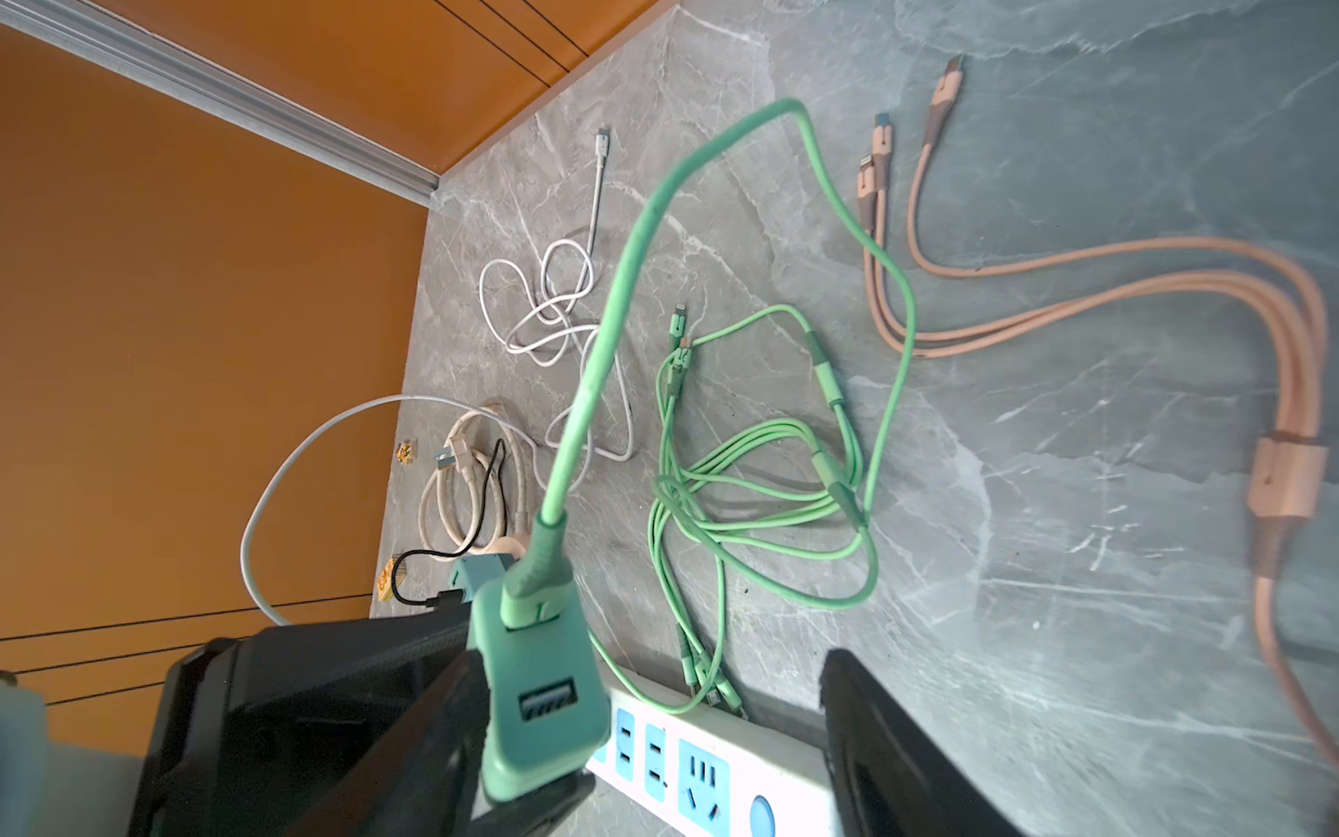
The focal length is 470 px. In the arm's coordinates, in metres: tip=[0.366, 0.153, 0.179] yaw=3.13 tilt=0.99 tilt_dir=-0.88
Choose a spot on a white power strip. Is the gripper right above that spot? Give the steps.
White power strip: pixel (718, 774)
Going straight down, the gripper lands at: (905, 586)
Error right in the picture ~ -0.088 m
Error up in the picture ~ -0.087 m
Picture right, in the arm's axes = (cos(yaw), sin(yaw)) = (cos(3.13), sin(3.13)) = (-1.000, 0.012)
Picture up, in the arm's axes = (-sin(yaw), cos(yaw)) = (-0.012, -1.000)
Move = error right * picture right + error up * picture up = -0.088 * (-1.000, 0.012) + (-0.087) * (-0.012, -1.000) = (0.089, 0.086) m
Target = tip + move = (0.366, 0.153) + (0.089, 0.086) = (0.455, 0.239) m
Length of the move = sqrt(0.089**2 + 0.086**2) = 0.124 m
Lined up (within 0.02 m)? 0.124 >= 0.02, so no
